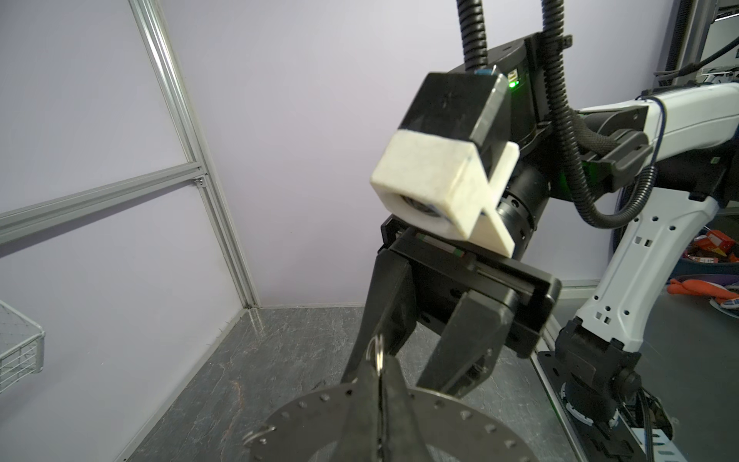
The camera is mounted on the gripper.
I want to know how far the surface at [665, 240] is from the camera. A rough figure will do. 0.30m from the camera.
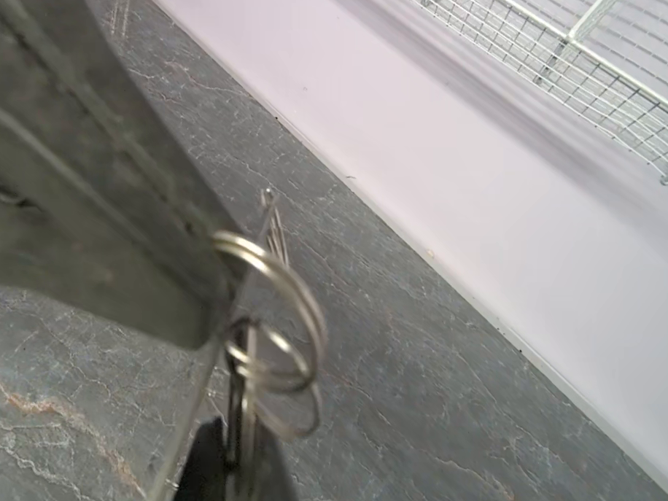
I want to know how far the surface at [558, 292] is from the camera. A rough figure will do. 0.60m from the camera.
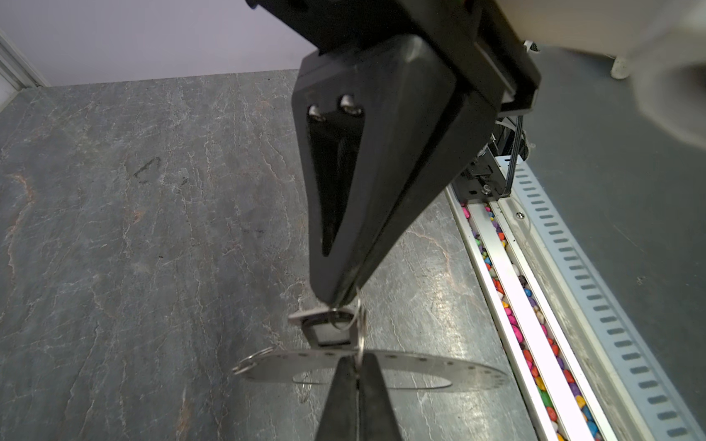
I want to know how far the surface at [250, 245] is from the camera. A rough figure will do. 0.34m from the camera.
